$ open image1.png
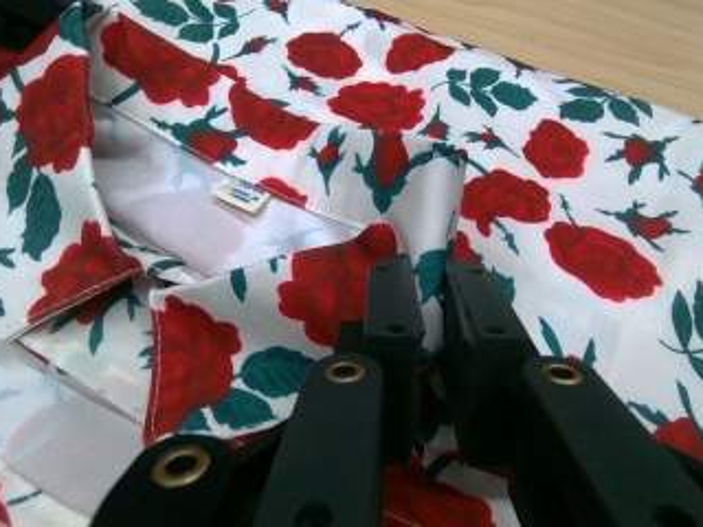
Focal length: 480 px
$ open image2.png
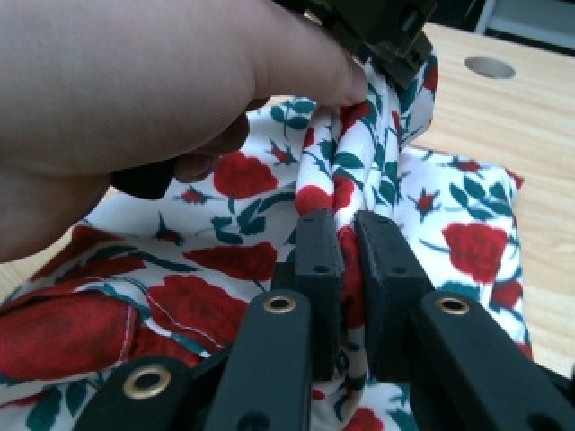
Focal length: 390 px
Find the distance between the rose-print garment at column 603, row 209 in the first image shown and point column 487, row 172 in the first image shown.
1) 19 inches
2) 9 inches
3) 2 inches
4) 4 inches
3)
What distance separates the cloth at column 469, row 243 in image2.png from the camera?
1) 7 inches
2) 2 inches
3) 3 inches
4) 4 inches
1)
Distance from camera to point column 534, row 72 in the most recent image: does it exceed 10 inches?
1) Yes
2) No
1)
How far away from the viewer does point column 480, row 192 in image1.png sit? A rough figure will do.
6 inches
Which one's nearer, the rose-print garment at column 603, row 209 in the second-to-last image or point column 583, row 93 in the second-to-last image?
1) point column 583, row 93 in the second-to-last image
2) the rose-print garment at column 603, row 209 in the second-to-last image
2)
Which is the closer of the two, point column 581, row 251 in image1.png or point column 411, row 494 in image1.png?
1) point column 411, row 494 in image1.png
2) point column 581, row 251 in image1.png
1)
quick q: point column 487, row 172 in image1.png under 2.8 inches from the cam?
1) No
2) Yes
1)
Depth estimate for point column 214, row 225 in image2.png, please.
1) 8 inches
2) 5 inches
1)
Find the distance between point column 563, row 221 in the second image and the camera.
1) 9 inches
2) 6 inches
1)
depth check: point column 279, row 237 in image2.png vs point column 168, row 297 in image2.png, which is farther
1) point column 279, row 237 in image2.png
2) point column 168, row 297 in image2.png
1)
